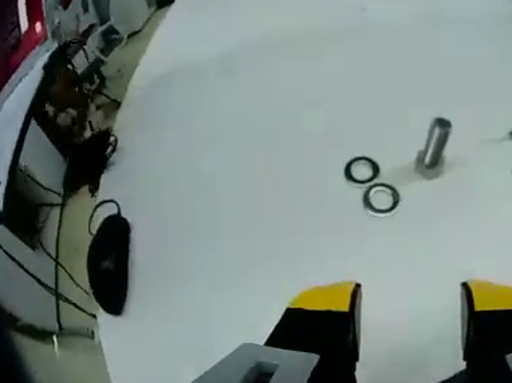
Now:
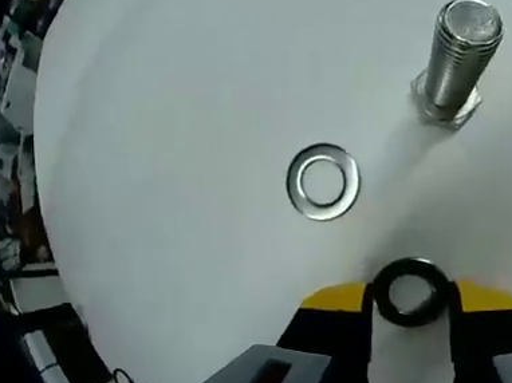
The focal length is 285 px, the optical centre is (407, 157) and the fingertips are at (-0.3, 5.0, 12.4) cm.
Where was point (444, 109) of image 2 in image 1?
[427, 167]
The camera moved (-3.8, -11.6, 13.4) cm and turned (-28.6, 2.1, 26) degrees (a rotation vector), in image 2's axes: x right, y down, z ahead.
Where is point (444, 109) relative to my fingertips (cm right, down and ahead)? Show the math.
Match in image 1: (427, 167)
Lens distortion: small
With the camera's turn undone = (427, 167) rotated by (28.6, -2.1, -26) degrees = (386, 11)
Parallax in y = 11 - 109 = -98 px
Pixels from centre = 11 - 157 = -146 px
Depth = (focal length · move down - pixels from centre · move ahead) / parallax = (285 · (-11.6) - (-146) · 13.4) / (-98) = (-3306 - (-1956.4)) / (-98) = -1349.6 / (-98) = 13.8 cm
Right of the camera = (x - centre x) · depth / focal length = (444 - 407) · 13.8 / 285 = 1.8 cm
Down from the camera = (y - centre y) · depth / focal length = (109 - 157) · 13.8 / 285 = -2.3 cm
From the fingertips = (right, down, depth) - fingertips = (1.8, -2.3, 13.8) - (-0.3, 5.0, 12.4) = (2.1, -7.3, 1.4) cm
Between the fingers? no
